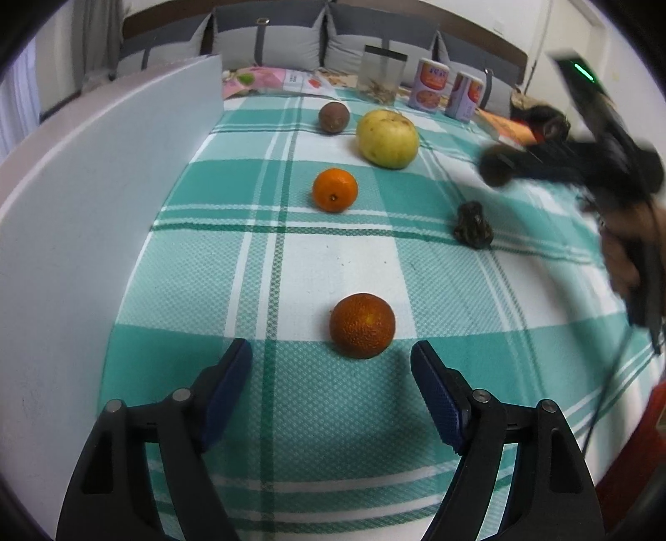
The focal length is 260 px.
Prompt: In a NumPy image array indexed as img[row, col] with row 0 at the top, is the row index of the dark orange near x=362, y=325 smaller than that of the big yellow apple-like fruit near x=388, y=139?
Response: no

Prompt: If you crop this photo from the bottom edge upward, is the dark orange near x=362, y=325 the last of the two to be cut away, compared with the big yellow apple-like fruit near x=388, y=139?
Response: no

